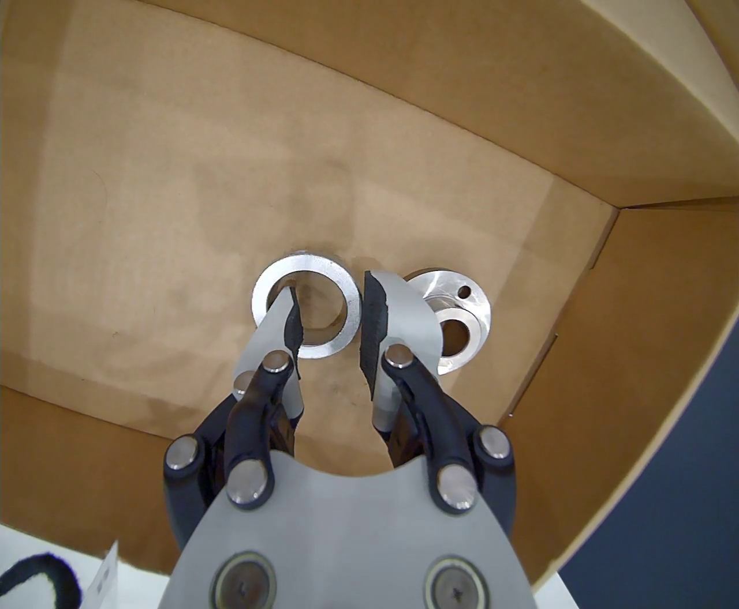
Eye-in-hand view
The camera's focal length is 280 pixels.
[INFO] point x=176, y=479 vs point x=634, y=418 closest: Point x=176, y=479
[INFO] range to the open brown cardboard box at pixel x=404, y=86: 107 millimetres
[INFO] point x=249, y=427/point x=260, y=266 farther from lens: Point x=260, y=266
[INFO] point x=535, y=546 z-depth: 120 millimetres
[INFO] point x=486, y=213 depth from viewpoint: 132 millimetres
